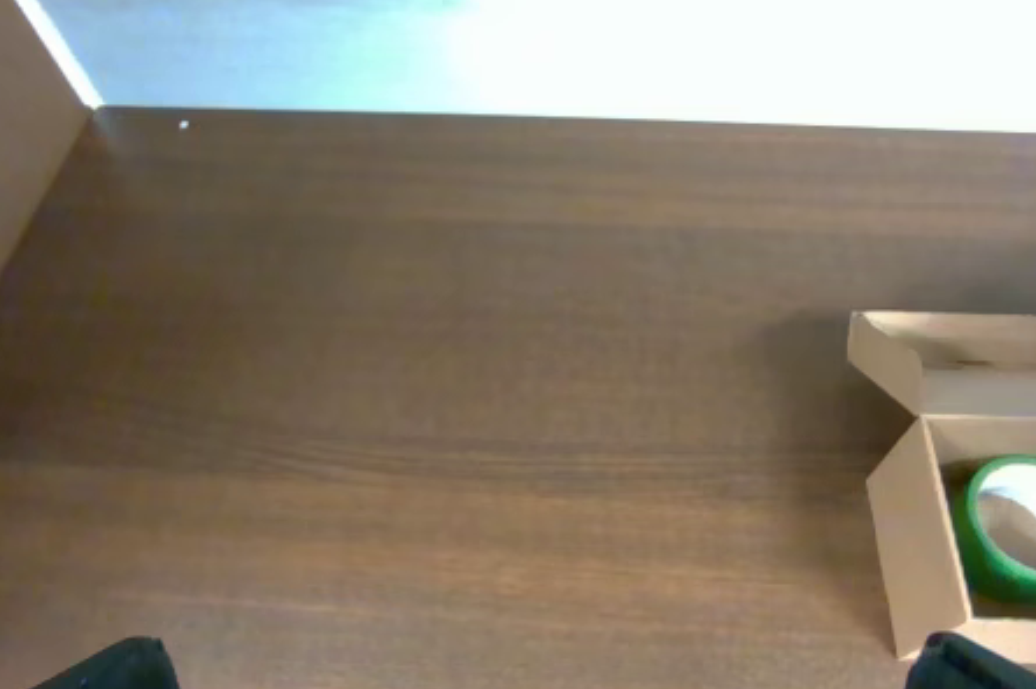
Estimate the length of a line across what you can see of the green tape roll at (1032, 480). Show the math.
True size ≈ 9.7 cm
Opposite edges: (1022, 457), (1022, 599)
Size in pixels = 599 - 457 = 142 px
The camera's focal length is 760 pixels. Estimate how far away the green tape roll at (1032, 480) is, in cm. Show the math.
Depth = focal length * true size / size in pixels = 760 * 9.7 / 142 = 51.9 cm
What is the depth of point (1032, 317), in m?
0.595
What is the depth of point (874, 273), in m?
0.672
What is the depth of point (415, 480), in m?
0.576
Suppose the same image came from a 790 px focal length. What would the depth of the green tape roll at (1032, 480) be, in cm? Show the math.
Depth = focal length * true size / size in pixels = 790 * 9.7 / 142 = 54.0 cm
